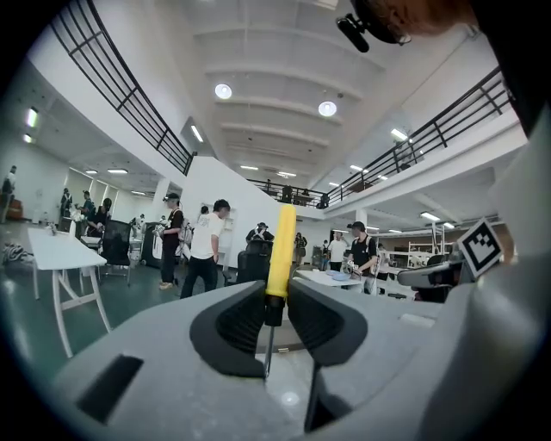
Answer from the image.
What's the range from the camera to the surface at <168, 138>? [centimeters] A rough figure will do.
256
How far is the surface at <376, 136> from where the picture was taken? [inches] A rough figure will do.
161
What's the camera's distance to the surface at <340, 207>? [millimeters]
4706
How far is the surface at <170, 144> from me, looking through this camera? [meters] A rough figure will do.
2.97
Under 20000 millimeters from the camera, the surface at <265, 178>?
Yep
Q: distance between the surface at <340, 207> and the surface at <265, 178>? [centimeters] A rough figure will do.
574
